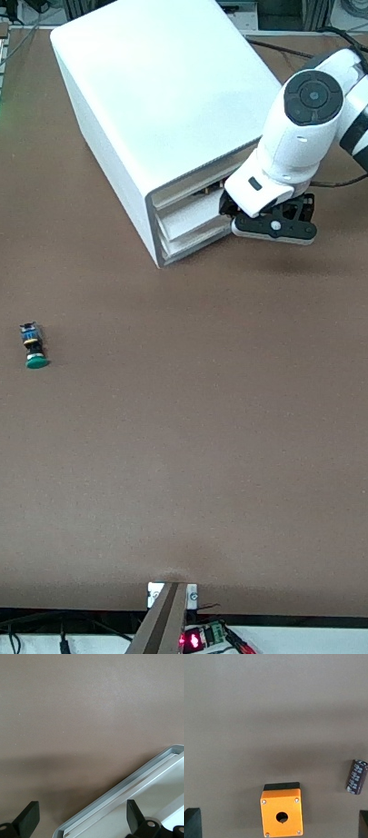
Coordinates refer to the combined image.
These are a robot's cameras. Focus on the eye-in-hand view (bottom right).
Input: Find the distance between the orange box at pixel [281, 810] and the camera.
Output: 48.0 cm
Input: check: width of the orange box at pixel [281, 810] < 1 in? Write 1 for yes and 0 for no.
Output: 0
